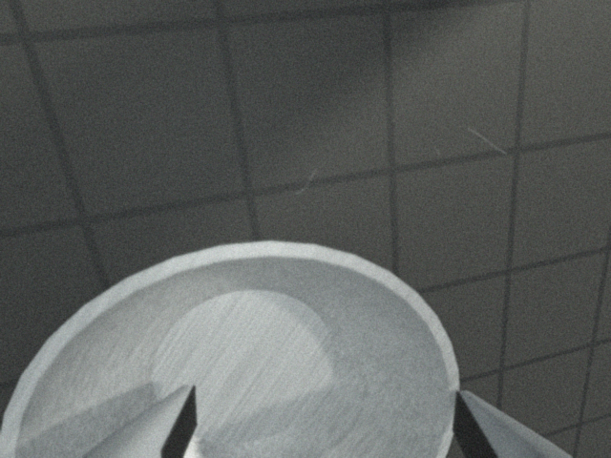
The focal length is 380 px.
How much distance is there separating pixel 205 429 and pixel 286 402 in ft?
0.090

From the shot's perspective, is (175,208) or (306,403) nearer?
(175,208)

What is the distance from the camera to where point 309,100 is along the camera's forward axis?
0.105 metres

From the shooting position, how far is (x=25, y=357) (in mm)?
109

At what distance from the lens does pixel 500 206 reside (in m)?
0.130

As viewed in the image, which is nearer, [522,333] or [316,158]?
[316,158]

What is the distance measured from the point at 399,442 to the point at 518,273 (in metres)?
0.073

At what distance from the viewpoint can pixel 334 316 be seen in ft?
0.393

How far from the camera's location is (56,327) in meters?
0.108

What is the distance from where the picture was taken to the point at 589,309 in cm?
15.5

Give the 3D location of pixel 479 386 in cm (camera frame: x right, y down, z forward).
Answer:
(7.0, 6.3, 15.4)

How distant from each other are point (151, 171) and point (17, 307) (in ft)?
0.172

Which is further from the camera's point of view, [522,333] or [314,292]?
[522,333]

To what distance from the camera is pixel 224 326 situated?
4.56 inches

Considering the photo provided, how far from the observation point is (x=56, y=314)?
0.352 ft

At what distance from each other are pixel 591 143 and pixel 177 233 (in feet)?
0.455

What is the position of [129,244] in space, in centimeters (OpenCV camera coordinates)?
(-4.9, 0.4, 10.6)
